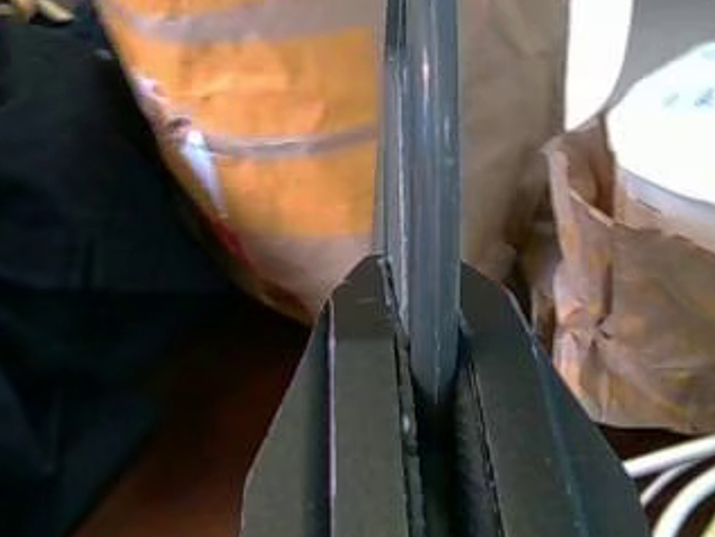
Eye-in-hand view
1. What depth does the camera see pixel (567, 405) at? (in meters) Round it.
0.08 meters
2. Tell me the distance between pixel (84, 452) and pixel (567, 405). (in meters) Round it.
0.33 meters
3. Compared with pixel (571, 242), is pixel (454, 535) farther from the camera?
no
